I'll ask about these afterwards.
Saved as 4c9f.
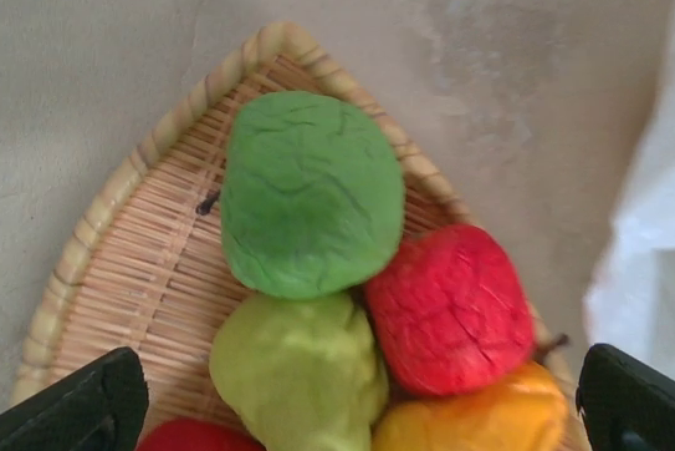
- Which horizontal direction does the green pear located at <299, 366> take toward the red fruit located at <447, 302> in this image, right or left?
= right
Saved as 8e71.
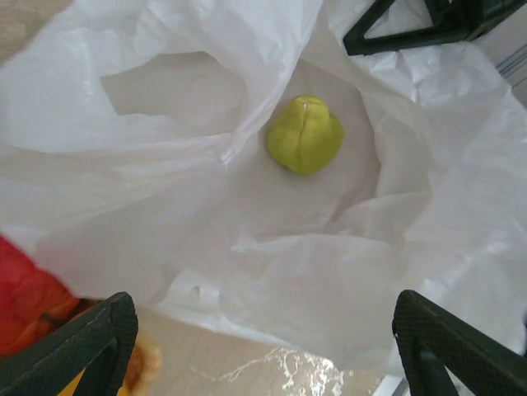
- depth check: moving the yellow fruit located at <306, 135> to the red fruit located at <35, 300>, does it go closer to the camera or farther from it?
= closer
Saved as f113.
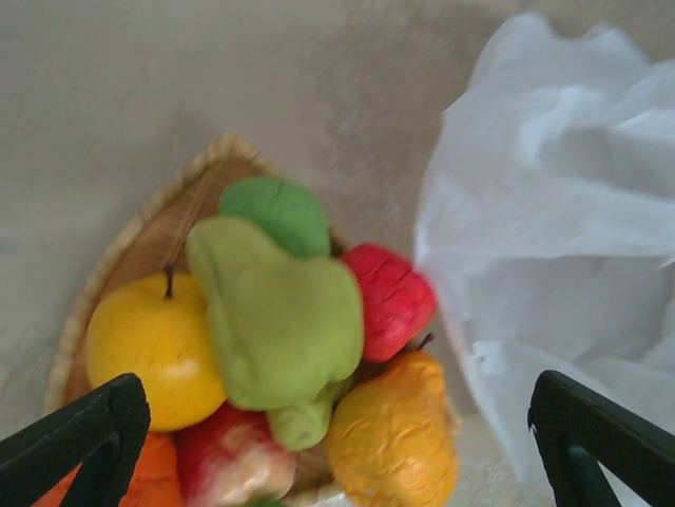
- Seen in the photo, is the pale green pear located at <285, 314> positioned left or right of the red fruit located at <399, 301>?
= left
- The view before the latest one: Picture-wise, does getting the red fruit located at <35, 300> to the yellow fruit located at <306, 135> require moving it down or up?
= up
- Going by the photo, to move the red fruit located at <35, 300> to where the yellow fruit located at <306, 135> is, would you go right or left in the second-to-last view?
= right
